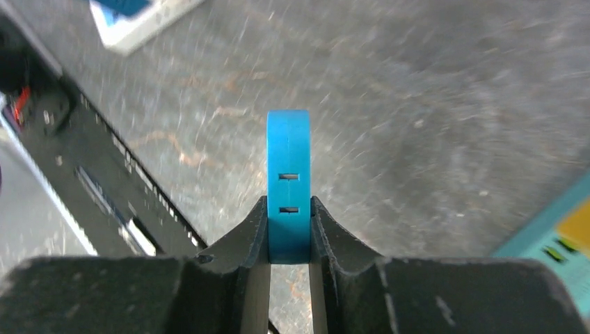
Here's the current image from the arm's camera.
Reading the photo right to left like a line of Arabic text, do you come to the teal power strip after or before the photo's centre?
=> before
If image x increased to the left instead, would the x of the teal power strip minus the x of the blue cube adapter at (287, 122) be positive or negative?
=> negative
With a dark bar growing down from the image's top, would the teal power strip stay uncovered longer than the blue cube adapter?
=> yes
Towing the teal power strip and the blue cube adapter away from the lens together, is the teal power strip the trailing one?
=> no
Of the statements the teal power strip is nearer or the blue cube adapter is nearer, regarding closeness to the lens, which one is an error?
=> the teal power strip is nearer
